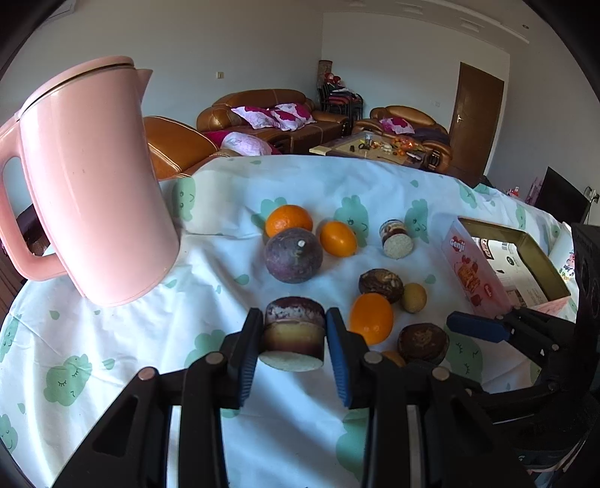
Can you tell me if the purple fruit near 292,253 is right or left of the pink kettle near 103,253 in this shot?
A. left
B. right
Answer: B. right
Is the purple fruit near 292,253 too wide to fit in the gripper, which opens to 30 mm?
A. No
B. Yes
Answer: B. Yes
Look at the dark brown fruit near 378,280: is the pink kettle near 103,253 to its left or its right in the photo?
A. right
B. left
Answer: B. left
